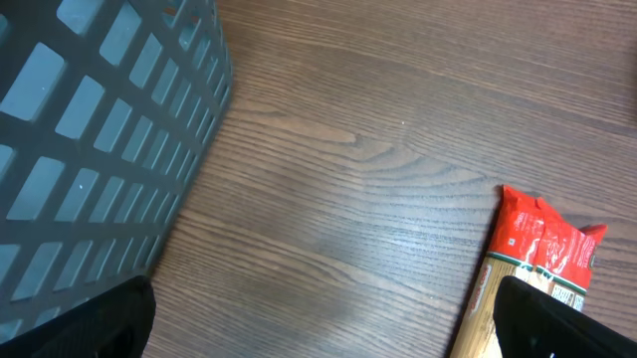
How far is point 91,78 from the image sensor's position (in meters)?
0.13

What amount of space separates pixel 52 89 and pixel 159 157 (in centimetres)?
9.7

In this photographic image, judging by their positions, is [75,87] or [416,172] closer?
[75,87]

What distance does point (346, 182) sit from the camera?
0.31 meters

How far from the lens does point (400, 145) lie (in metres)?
0.32

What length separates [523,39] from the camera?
340 mm

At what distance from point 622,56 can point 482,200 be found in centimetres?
22.0

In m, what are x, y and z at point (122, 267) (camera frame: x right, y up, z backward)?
(-0.137, -0.060, -0.222)

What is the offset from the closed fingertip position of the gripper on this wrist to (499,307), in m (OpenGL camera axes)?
(0.049, -0.001, 0.009)

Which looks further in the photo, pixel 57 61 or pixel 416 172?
pixel 416 172

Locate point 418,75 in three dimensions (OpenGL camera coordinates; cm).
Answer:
(10.2, 10.9, -33.4)

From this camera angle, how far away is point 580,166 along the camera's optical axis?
0.31m

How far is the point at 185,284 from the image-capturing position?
299 millimetres

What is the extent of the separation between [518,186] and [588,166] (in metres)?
0.07

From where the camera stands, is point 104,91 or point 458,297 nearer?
point 104,91

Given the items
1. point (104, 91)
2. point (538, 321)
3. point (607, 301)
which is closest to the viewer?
point (538, 321)

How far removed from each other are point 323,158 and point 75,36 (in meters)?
0.22

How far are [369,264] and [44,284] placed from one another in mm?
233

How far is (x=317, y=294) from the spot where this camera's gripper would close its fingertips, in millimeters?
213

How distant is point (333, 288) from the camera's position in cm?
29.7

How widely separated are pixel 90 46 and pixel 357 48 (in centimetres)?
26.6

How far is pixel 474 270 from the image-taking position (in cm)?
29.8

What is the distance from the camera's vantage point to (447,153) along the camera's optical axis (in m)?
0.32

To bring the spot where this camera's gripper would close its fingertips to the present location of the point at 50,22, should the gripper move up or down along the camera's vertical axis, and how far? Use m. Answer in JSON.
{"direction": "up", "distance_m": 0.087}

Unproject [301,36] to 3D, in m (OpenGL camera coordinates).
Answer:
(-0.021, 0.154, -0.344)

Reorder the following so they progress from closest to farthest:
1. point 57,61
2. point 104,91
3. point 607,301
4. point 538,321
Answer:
point 538,321 → point 57,61 → point 104,91 → point 607,301

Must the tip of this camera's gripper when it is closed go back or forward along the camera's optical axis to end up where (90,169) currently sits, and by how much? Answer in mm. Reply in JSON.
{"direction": "forward", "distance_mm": 56}
